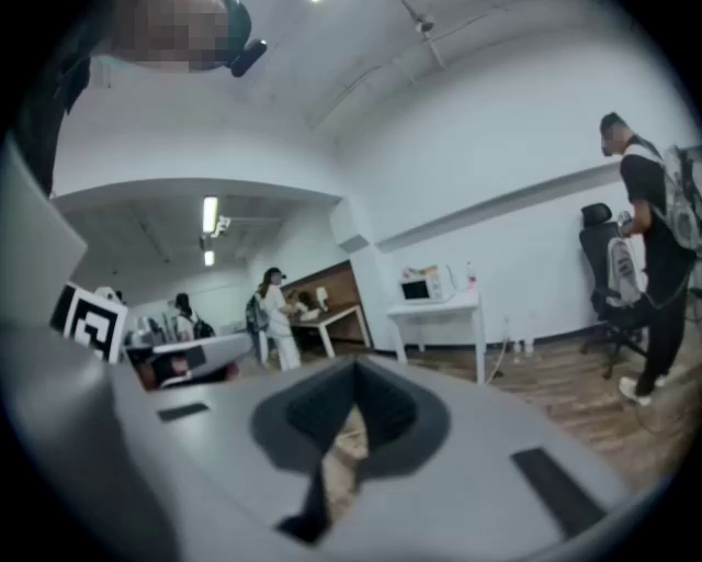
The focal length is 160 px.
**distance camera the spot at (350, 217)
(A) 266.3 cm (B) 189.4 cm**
(B) 189.4 cm

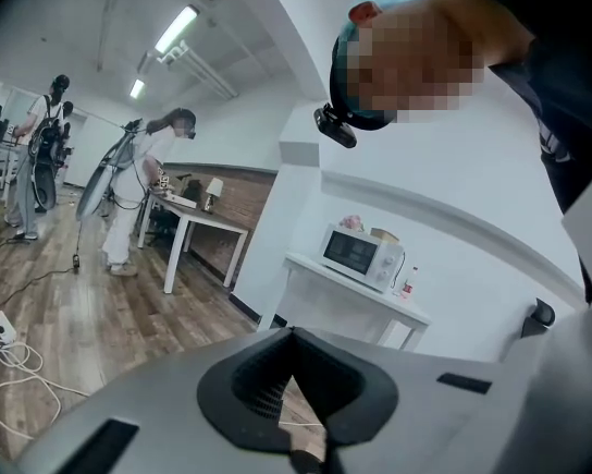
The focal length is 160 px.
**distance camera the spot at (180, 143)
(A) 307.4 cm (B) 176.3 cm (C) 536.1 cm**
(A) 307.4 cm

